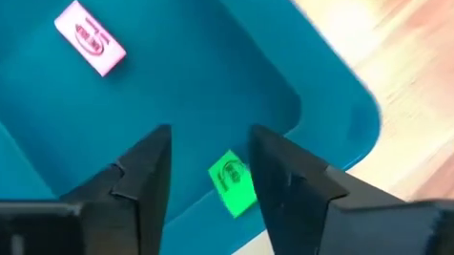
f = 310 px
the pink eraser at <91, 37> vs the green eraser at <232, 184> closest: The green eraser
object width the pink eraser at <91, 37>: 22 millimeters
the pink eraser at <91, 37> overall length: 50 millimeters
